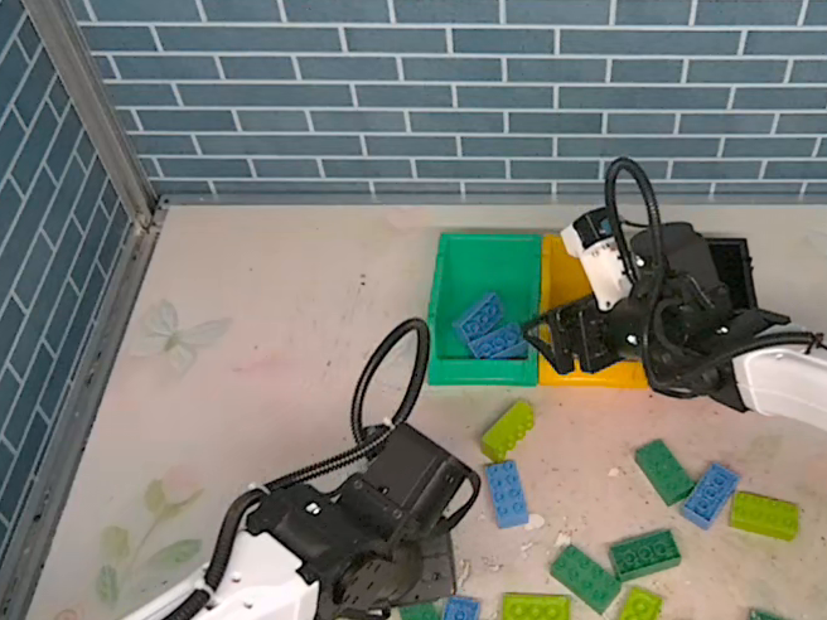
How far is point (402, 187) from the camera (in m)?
1.260
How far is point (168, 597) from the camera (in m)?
0.513
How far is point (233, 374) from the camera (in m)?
1.066
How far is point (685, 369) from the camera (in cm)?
74.7
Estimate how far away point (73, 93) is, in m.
1.105
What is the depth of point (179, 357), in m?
1.076
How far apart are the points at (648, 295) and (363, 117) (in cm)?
54.2
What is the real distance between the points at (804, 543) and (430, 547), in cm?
39.9
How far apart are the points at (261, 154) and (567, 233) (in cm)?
52.5
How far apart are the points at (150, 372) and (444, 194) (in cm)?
43.7
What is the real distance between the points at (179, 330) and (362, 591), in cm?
61.3
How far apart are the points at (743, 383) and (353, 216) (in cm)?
68.3
